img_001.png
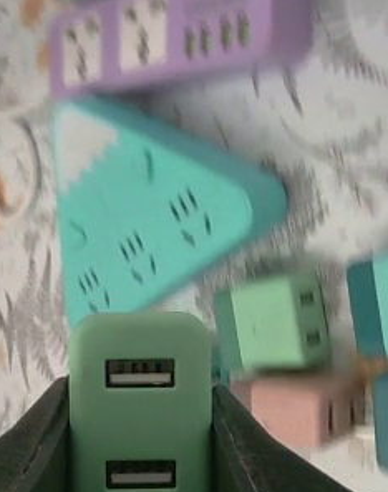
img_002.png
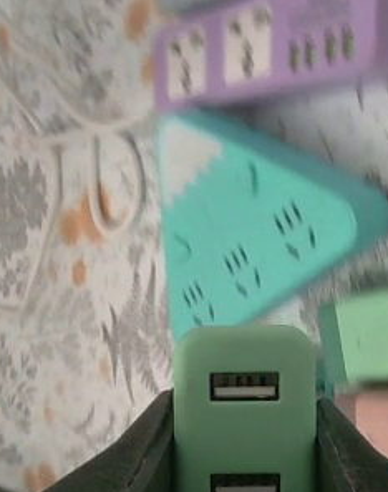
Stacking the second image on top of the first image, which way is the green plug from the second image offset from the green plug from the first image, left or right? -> right
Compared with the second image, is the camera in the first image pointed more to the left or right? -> right
